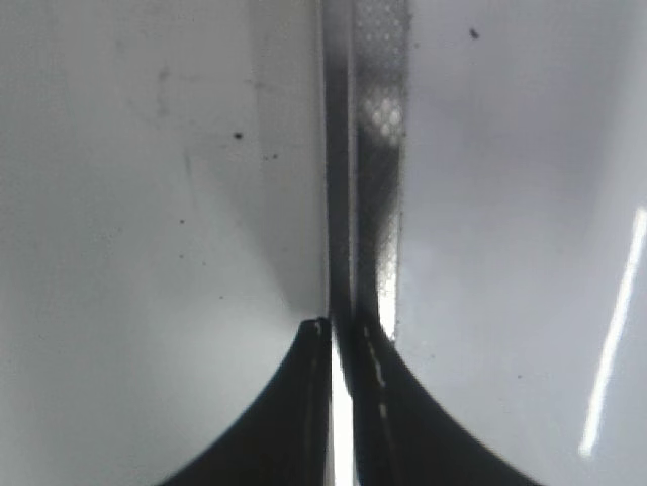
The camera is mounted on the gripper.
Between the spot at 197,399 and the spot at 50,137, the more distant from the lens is the spot at 197,399.
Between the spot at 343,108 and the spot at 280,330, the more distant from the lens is the spot at 280,330.
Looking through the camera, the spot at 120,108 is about 9.9 cm away.
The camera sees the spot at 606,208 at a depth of 11.2 cm.
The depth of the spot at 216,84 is 9.8 cm.
